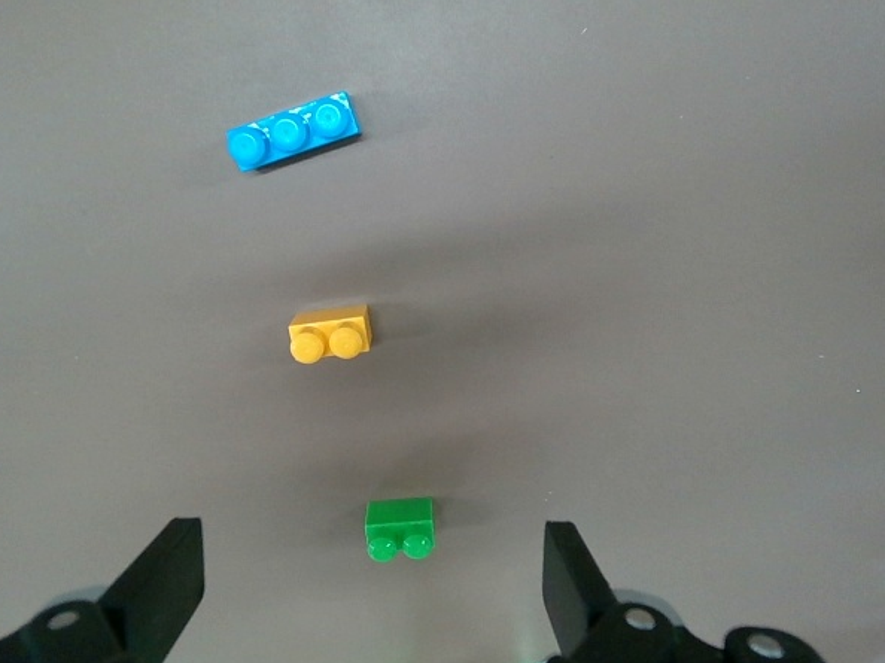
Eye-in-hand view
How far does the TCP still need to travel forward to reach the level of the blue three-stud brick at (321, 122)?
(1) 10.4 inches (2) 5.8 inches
(1) 10.4 inches

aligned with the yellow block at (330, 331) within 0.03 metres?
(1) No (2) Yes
(1) No

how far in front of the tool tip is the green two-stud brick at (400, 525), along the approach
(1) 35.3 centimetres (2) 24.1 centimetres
(1) 35.3 centimetres

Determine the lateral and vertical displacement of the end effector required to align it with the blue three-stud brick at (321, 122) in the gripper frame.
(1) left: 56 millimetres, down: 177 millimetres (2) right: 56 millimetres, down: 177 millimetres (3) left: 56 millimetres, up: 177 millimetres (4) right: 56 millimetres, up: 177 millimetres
(3) left: 56 millimetres, up: 177 millimetres

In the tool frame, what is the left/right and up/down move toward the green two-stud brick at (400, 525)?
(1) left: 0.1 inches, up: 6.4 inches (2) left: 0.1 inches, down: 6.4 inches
(2) left: 0.1 inches, down: 6.4 inches

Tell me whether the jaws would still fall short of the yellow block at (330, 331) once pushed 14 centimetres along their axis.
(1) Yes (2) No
(1) Yes

